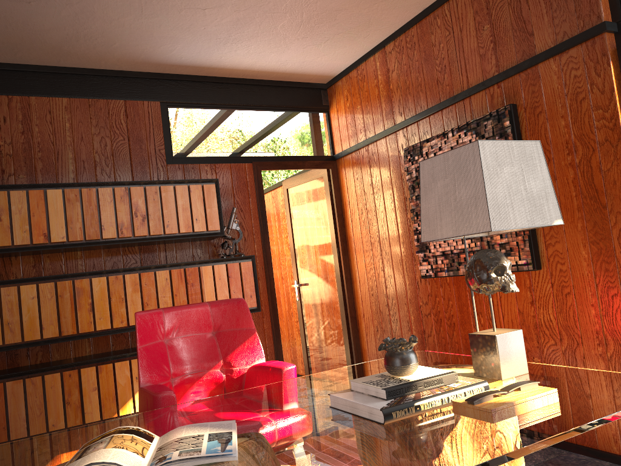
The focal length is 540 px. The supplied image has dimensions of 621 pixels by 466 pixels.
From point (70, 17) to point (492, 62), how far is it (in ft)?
7.61

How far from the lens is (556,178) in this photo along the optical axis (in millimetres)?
2648

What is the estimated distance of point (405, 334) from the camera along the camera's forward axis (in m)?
3.81

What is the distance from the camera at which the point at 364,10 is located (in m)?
3.27

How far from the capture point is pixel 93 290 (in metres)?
3.19

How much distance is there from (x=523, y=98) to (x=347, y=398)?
199 centimetres

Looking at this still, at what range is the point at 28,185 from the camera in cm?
311

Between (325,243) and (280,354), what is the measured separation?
41.0 inches

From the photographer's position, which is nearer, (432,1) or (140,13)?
(140,13)

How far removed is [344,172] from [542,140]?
6.19 ft

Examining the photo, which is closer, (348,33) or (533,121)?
(533,121)

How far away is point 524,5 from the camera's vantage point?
273cm

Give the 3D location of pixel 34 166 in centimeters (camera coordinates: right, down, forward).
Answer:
(-175, -42, 341)

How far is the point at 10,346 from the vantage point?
9.78 feet

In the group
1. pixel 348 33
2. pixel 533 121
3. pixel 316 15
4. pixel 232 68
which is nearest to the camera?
pixel 533 121

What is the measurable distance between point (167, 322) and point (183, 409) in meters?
0.88

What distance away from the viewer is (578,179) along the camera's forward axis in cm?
254

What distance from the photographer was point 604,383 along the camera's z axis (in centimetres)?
149

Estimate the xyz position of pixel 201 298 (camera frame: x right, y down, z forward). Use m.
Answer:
(-0.71, 0.43, 3.48)

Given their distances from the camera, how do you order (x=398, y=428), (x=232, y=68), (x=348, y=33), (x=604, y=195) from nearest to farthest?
(x=398, y=428), (x=604, y=195), (x=348, y=33), (x=232, y=68)

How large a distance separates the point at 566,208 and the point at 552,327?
610 mm

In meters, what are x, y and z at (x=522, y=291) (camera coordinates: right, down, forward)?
(1.13, 0.31, 2.88)

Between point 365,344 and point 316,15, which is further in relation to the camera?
point 365,344
